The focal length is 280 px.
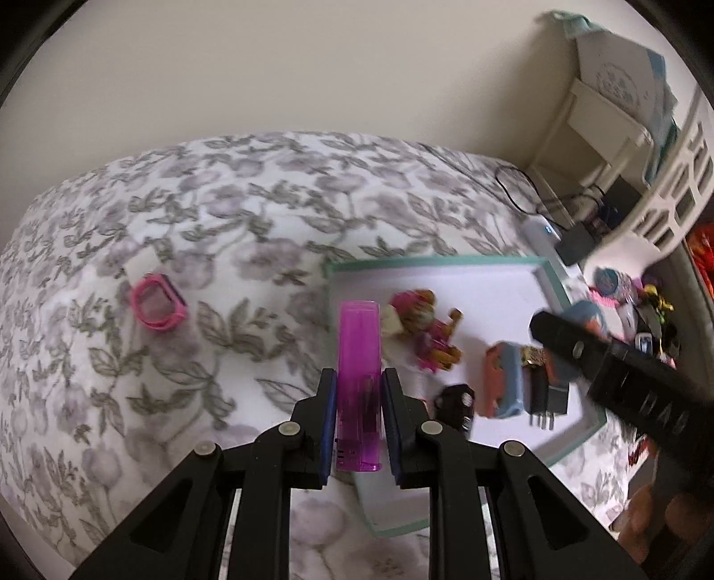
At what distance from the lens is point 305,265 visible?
0.886 feet

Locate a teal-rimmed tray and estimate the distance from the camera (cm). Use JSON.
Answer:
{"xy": [446, 262], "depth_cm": 26.9}

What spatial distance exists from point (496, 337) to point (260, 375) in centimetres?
23.2

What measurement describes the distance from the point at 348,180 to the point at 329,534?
39.5 centimetres

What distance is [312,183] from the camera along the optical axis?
33.4 cm

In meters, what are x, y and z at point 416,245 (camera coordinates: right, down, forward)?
(0.069, -0.070, 0.303)

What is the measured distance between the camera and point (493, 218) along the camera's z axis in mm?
356

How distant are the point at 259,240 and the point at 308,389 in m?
0.166

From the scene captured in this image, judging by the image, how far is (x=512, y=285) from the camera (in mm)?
297

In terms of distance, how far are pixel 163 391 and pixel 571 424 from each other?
42.4cm

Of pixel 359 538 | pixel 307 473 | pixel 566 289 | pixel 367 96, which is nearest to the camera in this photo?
pixel 307 473

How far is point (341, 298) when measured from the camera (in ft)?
0.834

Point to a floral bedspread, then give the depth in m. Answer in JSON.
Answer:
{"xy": [223, 223], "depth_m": 0.282}

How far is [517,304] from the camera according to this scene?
0.931 feet

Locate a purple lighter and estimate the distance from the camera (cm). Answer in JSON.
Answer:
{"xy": [358, 384], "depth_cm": 11.5}

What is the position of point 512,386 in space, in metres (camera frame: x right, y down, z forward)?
(0.132, 0.067, 0.196)

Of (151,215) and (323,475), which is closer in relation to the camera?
(323,475)

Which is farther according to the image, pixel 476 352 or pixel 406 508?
pixel 476 352

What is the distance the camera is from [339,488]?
179 mm

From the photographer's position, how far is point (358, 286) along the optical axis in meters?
0.263
